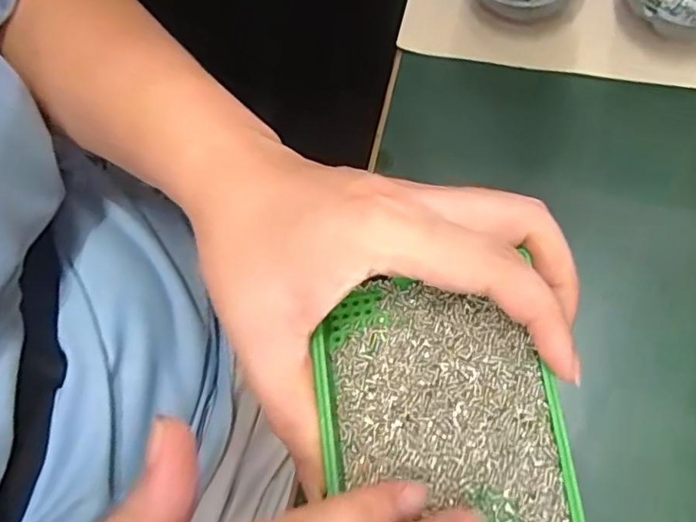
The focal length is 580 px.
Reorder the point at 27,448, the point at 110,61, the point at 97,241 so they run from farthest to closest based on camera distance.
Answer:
1. the point at 97,241
2. the point at 27,448
3. the point at 110,61

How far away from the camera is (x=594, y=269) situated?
28.2cm

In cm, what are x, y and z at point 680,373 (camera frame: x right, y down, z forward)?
(16.2, 5.5, 25.6)

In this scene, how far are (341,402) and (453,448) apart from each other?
48 millimetres

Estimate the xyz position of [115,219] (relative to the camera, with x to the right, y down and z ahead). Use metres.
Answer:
(-0.141, -0.025, 0.401)

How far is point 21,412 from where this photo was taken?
343 millimetres

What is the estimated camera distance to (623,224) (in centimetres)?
28.4

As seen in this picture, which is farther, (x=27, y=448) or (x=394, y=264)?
(x=27, y=448)

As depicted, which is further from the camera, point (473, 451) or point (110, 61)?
point (110, 61)

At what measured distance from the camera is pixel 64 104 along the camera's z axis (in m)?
0.299

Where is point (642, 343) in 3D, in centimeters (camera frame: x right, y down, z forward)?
(14.7, 4.1, 26.5)

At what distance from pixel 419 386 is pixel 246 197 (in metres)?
0.098

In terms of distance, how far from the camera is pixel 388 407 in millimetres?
223

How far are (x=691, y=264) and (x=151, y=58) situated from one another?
0.279m

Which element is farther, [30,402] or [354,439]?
[30,402]

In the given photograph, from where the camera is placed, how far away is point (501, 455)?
20.4cm

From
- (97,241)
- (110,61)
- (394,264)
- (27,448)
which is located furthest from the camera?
(97,241)

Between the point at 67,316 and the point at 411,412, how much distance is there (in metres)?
0.229

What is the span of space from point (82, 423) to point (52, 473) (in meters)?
0.028

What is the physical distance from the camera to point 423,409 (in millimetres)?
218

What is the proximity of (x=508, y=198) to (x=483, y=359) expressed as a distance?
0.210ft

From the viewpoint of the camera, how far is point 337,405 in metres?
0.229

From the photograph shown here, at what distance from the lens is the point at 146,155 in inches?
10.43
